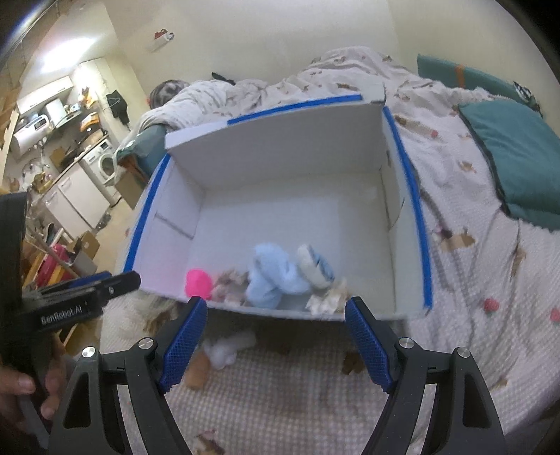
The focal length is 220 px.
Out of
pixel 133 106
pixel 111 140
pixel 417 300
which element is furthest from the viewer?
pixel 133 106

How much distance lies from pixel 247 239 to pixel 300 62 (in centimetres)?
154.3

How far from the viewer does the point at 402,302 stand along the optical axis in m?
0.190

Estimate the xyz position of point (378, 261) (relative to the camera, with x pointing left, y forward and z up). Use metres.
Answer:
(-0.125, 0.252, -0.042)

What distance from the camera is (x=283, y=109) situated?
18.24 inches

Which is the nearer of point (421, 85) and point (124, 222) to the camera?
point (421, 85)

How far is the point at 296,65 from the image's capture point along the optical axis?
49.58 inches

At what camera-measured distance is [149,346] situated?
64mm

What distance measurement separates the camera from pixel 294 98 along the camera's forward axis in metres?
0.870

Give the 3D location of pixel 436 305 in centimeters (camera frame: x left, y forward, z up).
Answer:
(-18.8, 19.7, -8.8)

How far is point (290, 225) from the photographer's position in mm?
316

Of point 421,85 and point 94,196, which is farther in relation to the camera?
point 94,196

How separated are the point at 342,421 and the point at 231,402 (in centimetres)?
12.2

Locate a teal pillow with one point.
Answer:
(518, 167)

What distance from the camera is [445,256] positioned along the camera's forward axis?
230mm

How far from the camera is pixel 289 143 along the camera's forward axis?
0.295m

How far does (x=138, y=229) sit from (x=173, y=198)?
0.291ft

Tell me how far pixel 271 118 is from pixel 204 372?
33.2cm
